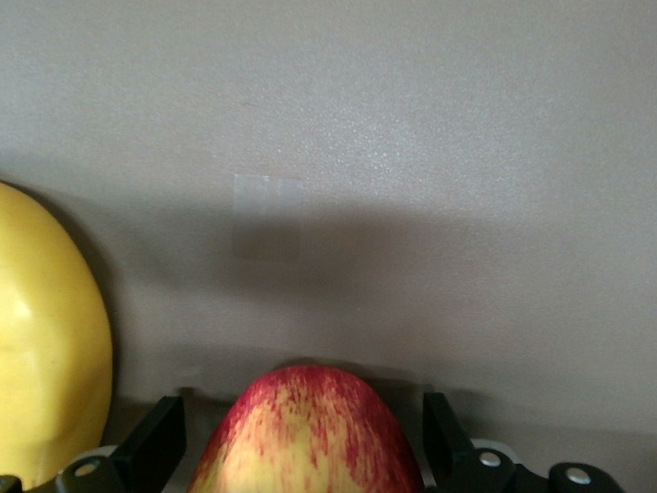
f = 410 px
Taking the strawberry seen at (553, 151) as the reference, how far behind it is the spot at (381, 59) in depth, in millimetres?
Strawberry not visible.
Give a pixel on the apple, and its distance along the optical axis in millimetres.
(308, 444), 97 millimetres
